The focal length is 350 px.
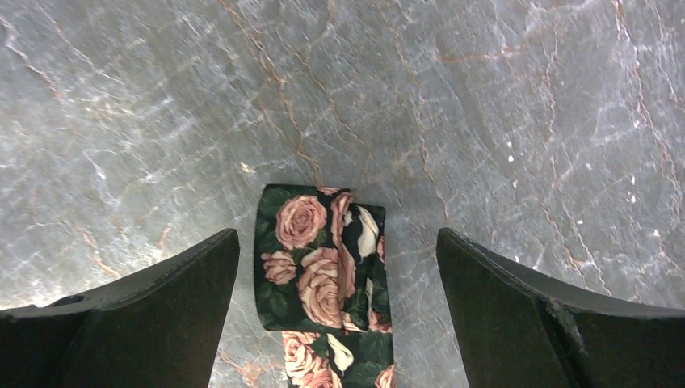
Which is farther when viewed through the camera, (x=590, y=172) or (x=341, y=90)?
(x=590, y=172)

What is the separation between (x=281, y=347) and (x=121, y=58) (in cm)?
15.5

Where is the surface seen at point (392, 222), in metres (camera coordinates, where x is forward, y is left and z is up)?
(0.176, -0.026, -0.014)

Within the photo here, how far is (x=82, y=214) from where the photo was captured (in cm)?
15.9

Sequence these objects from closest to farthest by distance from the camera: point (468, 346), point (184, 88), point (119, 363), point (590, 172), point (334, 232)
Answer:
point (119, 363), point (468, 346), point (334, 232), point (184, 88), point (590, 172)

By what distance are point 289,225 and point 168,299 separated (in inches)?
2.36

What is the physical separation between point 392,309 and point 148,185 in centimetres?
13.5

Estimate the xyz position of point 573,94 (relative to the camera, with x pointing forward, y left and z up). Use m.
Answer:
(0.177, -0.119, 0.051)

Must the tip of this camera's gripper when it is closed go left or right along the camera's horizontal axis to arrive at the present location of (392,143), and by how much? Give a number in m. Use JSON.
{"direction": "right", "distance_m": 0.027}

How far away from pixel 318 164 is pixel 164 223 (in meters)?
0.08

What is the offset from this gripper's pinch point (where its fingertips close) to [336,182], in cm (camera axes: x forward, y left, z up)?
(2.0, 0.1, 2.3)

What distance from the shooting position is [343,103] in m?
0.16

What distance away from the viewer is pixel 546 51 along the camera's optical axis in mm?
172

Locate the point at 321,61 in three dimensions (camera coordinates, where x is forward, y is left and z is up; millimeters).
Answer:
(160, 9, 61)

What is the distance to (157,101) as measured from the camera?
155 mm

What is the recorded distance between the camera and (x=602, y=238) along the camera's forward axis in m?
0.19

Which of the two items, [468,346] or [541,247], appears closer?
[468,346]

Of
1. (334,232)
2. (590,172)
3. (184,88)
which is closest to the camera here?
(334,232)

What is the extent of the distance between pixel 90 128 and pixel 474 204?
0.607 ft

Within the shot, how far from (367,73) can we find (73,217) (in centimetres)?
15.0

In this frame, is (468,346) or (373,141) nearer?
(468,346)

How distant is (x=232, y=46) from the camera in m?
0.15

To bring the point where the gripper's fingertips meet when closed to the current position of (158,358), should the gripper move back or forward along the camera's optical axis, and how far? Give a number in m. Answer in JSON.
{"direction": "back", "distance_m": 0.066}

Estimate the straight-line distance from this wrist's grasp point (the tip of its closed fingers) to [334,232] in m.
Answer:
0.01

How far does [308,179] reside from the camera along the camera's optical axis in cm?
16.8

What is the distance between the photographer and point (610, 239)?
0.631 feet

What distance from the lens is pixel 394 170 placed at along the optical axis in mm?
172
